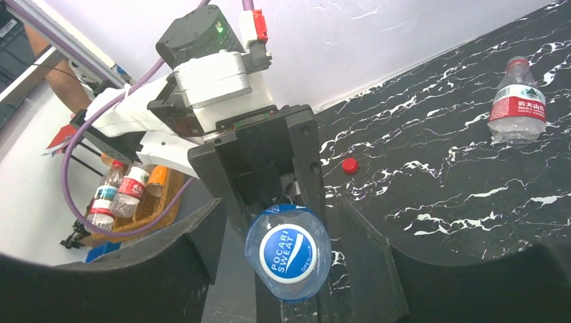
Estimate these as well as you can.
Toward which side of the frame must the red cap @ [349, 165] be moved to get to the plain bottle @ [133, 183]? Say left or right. Left.
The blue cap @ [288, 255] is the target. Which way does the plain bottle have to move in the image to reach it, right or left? Right.
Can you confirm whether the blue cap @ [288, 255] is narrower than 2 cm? No.
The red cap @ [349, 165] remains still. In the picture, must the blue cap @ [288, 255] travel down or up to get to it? Up.
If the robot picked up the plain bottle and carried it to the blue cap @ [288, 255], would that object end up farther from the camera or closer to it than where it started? Closer.
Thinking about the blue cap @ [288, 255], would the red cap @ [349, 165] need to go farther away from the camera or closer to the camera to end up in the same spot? Closer.
